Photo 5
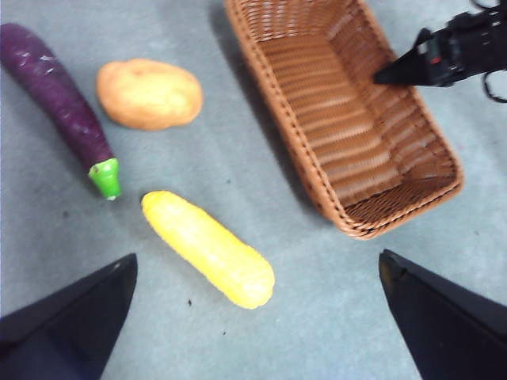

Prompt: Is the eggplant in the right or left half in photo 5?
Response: left

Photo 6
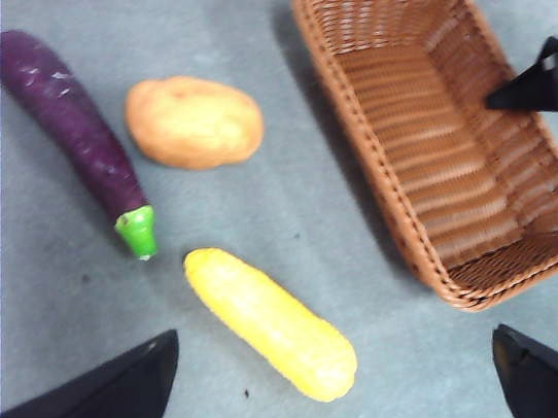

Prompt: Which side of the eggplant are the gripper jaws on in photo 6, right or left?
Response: right

